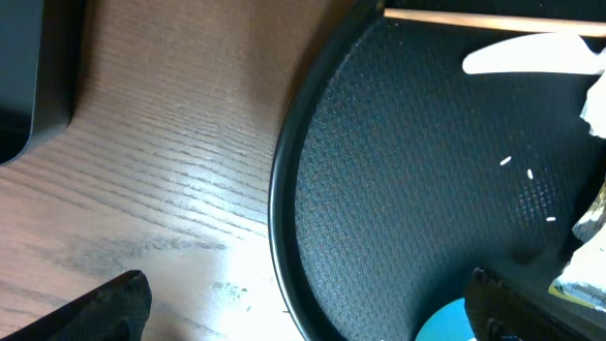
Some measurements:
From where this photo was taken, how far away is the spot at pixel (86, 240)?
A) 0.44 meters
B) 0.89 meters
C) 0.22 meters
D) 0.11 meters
C)
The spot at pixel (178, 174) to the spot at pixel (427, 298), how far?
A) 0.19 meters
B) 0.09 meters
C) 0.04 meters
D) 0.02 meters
A)
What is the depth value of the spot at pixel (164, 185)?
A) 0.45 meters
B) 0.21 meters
B)
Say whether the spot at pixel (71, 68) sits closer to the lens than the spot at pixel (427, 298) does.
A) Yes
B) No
A)
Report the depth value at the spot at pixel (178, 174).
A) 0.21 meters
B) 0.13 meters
A)
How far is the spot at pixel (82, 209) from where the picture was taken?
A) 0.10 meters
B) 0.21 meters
B)
